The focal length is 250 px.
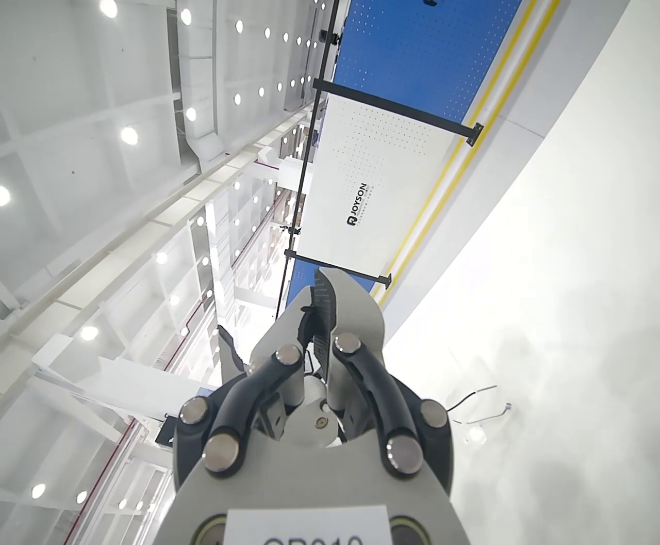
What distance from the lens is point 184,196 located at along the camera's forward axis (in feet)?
9.226

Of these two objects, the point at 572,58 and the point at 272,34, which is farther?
the point at 272,34

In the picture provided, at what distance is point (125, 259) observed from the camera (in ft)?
6.974

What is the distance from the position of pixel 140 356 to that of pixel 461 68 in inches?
161.12

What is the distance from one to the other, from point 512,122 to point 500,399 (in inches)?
55.56

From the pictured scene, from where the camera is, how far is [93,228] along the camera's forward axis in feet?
7.146

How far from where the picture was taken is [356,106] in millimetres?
1284

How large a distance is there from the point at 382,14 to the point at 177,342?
434.5 cm

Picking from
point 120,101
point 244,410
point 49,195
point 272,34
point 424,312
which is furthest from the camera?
point 272,34

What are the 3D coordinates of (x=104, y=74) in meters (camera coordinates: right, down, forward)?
(-1.805, -1.599, 1.887)

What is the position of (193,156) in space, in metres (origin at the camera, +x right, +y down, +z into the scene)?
(-1.677, -1.426, 3.173)

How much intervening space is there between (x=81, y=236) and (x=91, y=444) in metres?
2.557

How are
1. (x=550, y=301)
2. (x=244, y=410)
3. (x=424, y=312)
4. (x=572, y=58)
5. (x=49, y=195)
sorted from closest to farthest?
(x=244, y=410)
(x=550, y=301)
(x=424, y=312)
(x=572, y=58)
(x=49, y=195)

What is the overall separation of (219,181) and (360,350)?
3.497 m

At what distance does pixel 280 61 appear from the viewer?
412.6cm

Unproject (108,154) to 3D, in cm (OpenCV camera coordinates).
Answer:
(-192.4, -100.8, 213.7)

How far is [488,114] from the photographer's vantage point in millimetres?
1164

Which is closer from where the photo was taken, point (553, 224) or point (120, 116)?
point (553, 224)

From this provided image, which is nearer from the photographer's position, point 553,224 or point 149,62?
point 553,224

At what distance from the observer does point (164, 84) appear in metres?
2.464

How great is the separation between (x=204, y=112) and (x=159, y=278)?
2129 millimetres

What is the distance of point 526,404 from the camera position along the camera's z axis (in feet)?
0.780

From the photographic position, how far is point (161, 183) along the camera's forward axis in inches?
108.67
